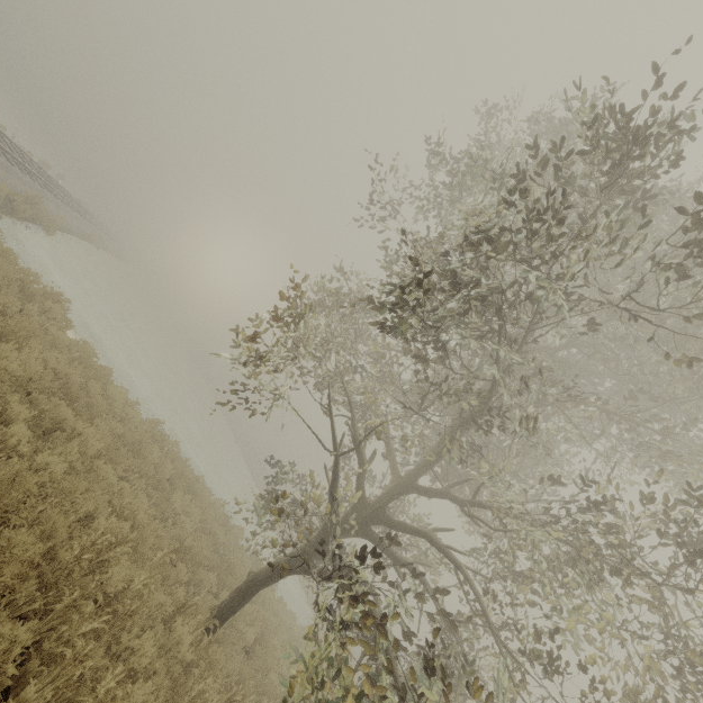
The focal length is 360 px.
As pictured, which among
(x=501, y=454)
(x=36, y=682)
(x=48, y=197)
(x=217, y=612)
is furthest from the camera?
(x=48, y=197)

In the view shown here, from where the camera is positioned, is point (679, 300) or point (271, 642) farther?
point (271, 642)

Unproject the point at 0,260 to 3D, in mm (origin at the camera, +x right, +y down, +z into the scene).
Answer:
(-8487, -2203, 8625)

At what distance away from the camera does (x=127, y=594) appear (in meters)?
5.43

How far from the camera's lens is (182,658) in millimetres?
5697

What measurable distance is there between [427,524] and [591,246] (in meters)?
10.8

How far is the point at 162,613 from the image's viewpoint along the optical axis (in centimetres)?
591

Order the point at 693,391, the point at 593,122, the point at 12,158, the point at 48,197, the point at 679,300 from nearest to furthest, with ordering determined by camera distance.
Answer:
the point at 593,122, the point at 679,300, the point at 693,391, the point at 12,158, the point at 48,197

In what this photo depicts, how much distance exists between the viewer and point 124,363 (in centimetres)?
1673

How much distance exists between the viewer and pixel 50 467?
5.43 m

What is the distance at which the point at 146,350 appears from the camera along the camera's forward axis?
27.2 m

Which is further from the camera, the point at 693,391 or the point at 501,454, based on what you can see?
the point at 501,454

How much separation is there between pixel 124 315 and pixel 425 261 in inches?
1163

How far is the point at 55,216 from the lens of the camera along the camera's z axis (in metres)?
19.5

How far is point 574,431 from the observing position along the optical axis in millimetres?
7192

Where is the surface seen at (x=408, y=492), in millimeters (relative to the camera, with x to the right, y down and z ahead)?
(1350, 3314, 8511)

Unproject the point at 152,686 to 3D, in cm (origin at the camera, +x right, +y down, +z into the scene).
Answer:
(-274, 462, 496)

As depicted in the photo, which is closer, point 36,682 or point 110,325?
point 36,682

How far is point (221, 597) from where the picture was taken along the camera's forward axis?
8917mm

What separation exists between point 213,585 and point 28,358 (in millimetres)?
6641
